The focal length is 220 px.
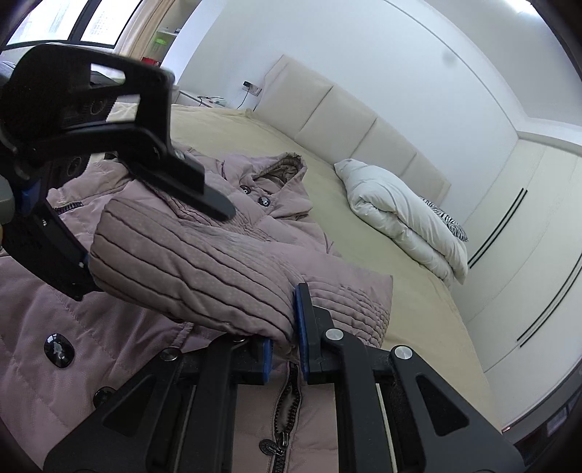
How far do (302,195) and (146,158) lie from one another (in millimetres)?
522

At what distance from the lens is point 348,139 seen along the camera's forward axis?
5.481ft

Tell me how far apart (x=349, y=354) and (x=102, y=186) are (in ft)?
1.170

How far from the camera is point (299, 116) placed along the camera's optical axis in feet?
5.554

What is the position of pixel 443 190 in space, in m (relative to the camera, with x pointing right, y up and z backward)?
(1.484, 0.412, -1.679)

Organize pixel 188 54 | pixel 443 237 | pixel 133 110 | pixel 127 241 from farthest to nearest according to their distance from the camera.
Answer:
1. pixel 188 54
2. pixel 443 237
3. pixel 133 110
4. pixel 127 241

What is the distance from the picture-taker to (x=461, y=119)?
1422mm

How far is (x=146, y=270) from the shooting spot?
68 millimetres

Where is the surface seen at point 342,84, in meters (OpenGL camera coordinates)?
(0.512, 1.314, -1.603)

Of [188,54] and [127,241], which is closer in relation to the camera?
[127,241]

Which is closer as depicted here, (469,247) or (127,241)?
(127,241)

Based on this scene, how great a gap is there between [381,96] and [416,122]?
38.5cm

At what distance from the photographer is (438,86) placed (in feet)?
4.452

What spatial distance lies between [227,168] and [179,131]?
0.300 meters

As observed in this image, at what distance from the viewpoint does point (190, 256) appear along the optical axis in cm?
8.0

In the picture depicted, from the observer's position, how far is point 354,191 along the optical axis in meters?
1.044

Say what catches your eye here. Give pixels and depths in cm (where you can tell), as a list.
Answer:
- hood (287, 164): 70.5 cm
- folded white duvet (407, 218): 97.5 cm
- zebra-print pillow (451, 224): 112.5 cm
- puffer coat (73, 328)
- bed (364, 226)
- mauve sleeve (189, 262): 7.8 cm

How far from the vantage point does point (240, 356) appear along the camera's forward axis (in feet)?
0.234
